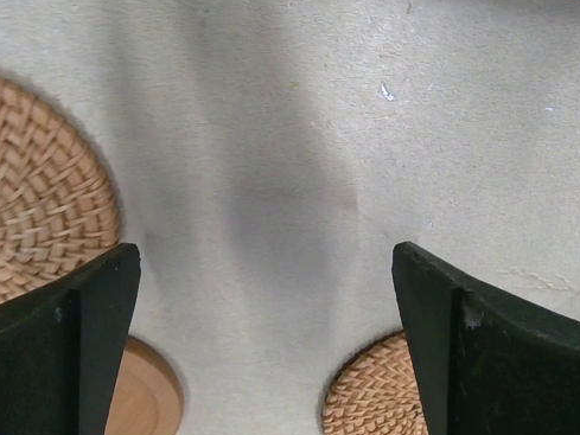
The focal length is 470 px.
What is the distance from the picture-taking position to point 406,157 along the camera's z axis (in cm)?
16.0

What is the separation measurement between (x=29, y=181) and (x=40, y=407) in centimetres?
7.6

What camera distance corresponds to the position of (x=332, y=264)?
0.18m

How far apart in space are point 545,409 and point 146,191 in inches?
4.76

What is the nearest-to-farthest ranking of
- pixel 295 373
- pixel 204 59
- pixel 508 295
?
pixel 508 295
pixel 204 59
pixel 295 373

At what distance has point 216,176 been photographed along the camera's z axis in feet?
0.49

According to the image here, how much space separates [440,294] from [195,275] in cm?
9.2

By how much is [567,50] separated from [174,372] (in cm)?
18.7

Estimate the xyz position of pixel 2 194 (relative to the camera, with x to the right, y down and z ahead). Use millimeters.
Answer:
(-87, -7, 137)

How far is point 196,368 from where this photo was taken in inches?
7.72

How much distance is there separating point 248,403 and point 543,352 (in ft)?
0.55

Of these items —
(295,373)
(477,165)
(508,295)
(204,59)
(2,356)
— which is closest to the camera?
(2,356)

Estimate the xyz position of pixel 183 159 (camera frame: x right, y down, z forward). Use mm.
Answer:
(-34, -18, 146)

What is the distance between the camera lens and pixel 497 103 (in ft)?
0.51

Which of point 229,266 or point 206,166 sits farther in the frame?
point 229,266

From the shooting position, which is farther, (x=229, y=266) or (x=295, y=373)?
(x=295, y=373)

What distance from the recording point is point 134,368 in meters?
0.18

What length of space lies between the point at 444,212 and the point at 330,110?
0.203 ft

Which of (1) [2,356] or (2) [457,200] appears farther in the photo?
(2) [457,200]

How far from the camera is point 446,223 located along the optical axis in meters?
0.18

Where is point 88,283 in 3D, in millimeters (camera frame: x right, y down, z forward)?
(-47, 15, 107)

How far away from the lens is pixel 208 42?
0.422 feet

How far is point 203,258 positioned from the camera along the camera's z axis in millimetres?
167
